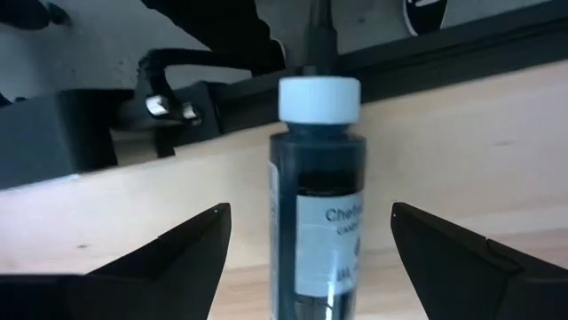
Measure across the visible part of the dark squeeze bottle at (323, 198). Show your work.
Actual size ≈ 2.8 cm
Opposite edges: (272, 198), (361, 198)
Size in the image = 361 − 272 = 89 px
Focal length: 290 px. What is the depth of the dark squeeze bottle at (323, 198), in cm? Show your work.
Depth = focal length × actual size ÷ size in the image = 290 × 2.8 ÷ 89 = 9.1 cm
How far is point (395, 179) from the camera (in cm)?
11.3
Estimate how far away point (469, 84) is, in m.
0.100
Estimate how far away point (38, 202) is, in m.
0.156
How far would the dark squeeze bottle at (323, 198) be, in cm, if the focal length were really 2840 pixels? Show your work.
Depth = focal length × actual size ÷ size in the image = 2840 × 2.8 ÷ 89 = 89.3 cm
